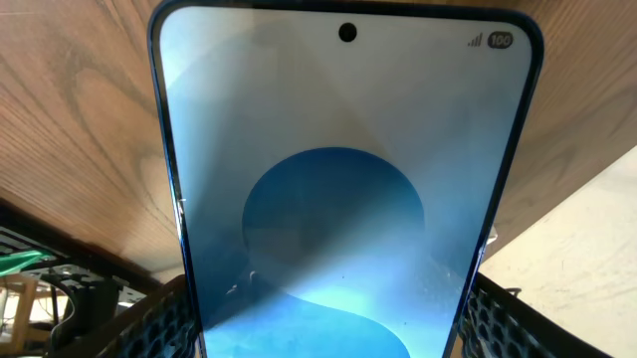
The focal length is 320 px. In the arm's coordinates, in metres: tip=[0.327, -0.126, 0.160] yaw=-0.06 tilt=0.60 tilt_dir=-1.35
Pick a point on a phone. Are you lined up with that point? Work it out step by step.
Phone: pixel (343, 105)
Where the gripper would land if lowered vertically: (317, 293)
Offset right in the picture ≈ 0.010 m
Offset up in the picture ≈ 0.051 m
Picture right, in the arm's axes = (cos(yaw), sin(yaw)) = (cos(-0.06), sin(-0.06)) = (0.998, -0.060)
Picture up, in the arm's axes = (-sin(yaw), cos(yaw)) = (0.060, 0.998)
Move = offset right × picture right + offset up × picture up = 0.010 × (0.998, -0.060) + 0.051 × (0.060, 0.998) = (0.013, 0.050) m
Goal = tip + move = (0.327, -0.126) + (0.013, 0.050) = (0.340, -0.076) m
Length of the move = √(0.013² + 0.050²) = 0.052 m
Lined up (within 0.02 m)? 0.052 ≥ 0.02, so no
